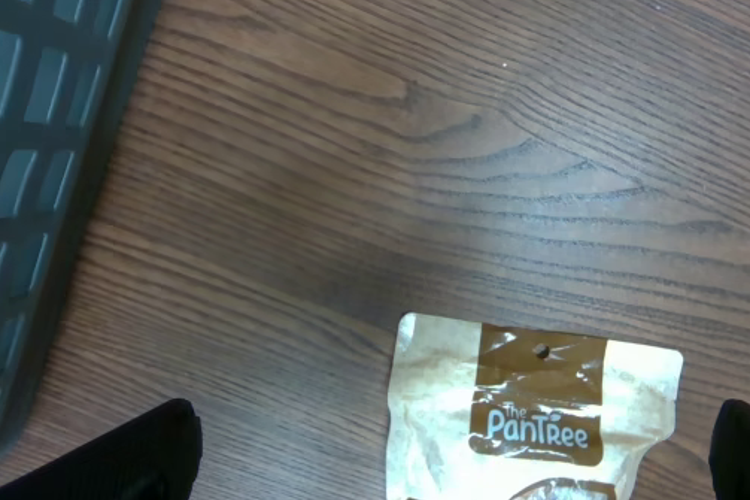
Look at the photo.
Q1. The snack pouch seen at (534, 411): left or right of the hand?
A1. Right

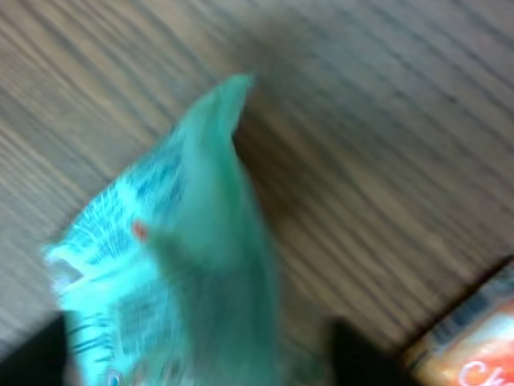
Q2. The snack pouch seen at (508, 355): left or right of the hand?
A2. Right

